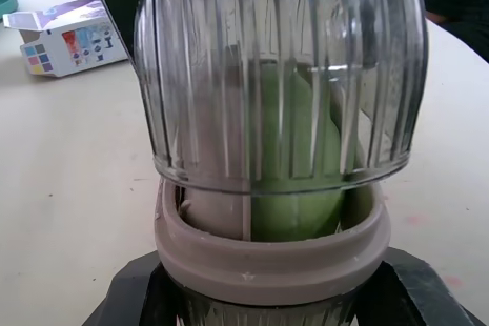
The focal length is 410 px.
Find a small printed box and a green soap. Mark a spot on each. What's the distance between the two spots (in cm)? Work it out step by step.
Small printed box: at (70, 38), depth: about 30.0 cm
Green soap: at (298, 217), depth: about 6.5 cm
Offset across the image: about 18.3 cm
Depth offset = 30.0 - 6.5 = 23.5 cm
Total distance = sqrt(offset across the image^2 + depth offset^2) = sqrt(18.3^2 + 23.5^2) = 29.8 cm
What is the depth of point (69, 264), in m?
0.167
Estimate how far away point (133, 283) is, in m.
0.073
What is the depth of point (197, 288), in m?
0.071
